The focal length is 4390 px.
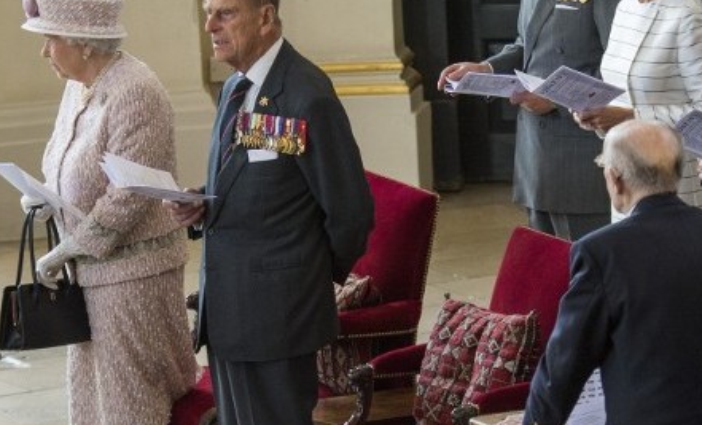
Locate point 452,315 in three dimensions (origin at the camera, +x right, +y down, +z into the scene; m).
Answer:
(0.26, 0.27, 11.33)

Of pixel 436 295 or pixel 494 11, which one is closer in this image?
pixel 436 295

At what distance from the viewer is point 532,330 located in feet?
35.3

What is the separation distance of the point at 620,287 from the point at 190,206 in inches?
93.7

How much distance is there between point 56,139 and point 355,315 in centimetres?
98

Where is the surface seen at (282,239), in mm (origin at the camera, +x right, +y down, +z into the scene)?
(-167, 66, 10688)

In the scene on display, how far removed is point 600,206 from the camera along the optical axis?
507 inches

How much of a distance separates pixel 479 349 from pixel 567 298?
6.93 feet

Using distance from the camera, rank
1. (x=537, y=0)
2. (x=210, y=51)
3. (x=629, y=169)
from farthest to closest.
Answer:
(x=210, y=51), (x=537, y=0), (x=629, y=169)

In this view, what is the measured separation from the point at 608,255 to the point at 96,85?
329 centimetres

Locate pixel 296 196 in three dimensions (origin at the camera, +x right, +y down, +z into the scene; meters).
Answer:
(-0.13, -0.04, 10.70)

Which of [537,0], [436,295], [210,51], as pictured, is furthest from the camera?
[210,51]

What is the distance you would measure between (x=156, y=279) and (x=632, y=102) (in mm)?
1387

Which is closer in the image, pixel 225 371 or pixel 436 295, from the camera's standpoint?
pixel 225 371

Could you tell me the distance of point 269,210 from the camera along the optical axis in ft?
35.1

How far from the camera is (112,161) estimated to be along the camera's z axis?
1079cm

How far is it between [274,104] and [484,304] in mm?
7166

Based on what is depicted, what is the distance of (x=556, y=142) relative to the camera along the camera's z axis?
1296 cm

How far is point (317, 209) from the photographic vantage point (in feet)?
35.3

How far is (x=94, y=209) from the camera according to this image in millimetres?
11597

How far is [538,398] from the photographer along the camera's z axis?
359 inches

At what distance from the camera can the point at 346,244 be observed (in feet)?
34.9

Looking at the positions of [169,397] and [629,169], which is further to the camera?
[169,397]
